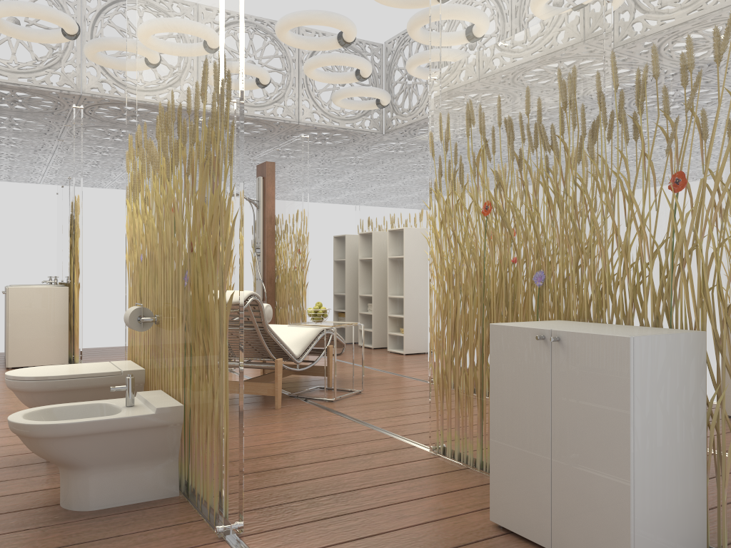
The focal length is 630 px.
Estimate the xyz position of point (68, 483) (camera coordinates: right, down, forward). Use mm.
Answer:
(-1142, 807, 2438)

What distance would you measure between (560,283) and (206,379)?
1.39 m

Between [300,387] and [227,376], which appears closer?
[227,376]

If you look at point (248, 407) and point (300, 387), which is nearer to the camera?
point (248, 407)

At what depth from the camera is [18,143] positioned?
8.99 m

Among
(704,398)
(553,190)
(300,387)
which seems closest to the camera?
(704,398)

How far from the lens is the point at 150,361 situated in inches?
122

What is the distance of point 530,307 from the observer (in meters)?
2.62

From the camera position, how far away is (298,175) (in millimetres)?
7663

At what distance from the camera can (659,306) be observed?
2105mm

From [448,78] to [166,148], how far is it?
1.38 meters

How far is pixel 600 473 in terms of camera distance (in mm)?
1869

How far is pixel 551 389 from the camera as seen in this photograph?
6.68 feet

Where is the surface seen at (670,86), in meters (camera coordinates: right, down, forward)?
(1.00, -0.61, 2.08)

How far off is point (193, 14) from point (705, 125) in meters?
1.87

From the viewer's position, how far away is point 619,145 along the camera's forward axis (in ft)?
7.36

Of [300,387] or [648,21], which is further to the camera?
[300,387]

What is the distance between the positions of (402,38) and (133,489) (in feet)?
22.7

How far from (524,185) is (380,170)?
587cm

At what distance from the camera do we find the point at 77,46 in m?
6.57

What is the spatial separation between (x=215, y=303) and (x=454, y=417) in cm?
141

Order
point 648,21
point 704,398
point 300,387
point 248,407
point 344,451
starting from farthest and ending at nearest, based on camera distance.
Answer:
point 300,387, point 248,407, point 344,451, point 648,21, point 704,398

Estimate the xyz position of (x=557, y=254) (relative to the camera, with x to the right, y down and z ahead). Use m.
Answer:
(0.75, -0.08, 2.49)
